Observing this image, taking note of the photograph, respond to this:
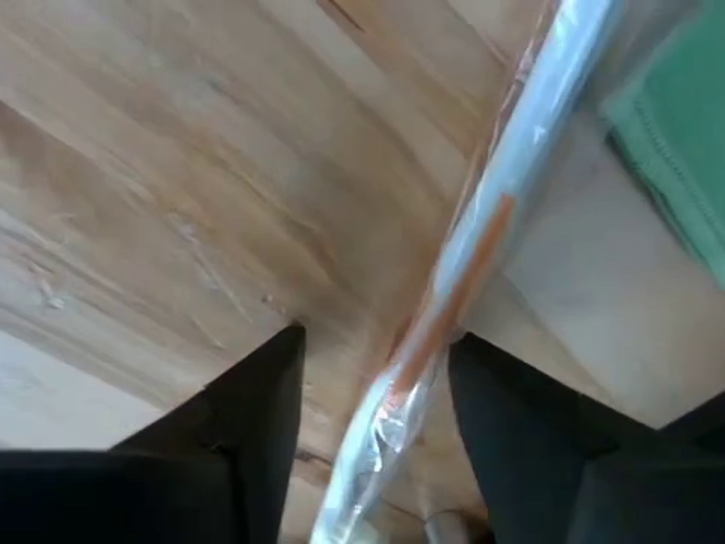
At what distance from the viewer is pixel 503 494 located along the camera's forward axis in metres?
0.08

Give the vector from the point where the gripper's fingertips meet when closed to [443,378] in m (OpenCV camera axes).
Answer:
(0.014, 0.004, 0.001)

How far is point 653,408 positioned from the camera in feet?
0.42

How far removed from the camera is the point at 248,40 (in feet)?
0.24

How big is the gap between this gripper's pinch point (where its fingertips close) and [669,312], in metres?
0.07

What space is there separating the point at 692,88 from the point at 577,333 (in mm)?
52

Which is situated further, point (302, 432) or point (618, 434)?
point (302, 432)

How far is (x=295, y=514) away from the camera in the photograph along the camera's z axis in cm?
12.9

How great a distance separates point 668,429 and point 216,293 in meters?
0.12

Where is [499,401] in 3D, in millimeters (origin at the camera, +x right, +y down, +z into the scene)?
(22, 21, 82)

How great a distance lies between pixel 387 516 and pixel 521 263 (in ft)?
0.27

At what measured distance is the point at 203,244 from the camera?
87 millimetres

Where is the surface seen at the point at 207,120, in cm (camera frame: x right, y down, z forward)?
(-2.5, -2.4, 7.7)

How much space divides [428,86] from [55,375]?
9.1 cm

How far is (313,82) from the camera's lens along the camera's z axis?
0.252ft

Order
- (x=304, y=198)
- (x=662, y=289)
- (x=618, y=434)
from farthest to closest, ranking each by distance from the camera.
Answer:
(x=662, y=289)
(x=304, y=198)
(x=618, y=434)

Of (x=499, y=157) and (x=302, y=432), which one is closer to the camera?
(x=499, y=157)

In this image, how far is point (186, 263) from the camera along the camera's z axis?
8.9 centimetres

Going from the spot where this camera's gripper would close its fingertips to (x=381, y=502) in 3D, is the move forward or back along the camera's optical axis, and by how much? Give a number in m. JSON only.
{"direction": "forward", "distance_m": 0.021}

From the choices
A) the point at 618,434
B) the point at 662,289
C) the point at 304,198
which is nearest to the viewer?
the point at 618,434

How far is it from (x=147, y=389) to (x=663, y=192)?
110mm

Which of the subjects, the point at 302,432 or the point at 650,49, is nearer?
the point at 650,49

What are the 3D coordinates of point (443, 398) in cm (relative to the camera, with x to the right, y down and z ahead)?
(1.9, 2.9, 11.5)

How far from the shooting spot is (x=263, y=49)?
73mm

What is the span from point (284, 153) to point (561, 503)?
66mm

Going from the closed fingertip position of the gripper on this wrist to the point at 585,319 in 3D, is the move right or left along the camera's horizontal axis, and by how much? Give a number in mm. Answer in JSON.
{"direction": "right", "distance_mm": 45}

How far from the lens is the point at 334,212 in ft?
0.29
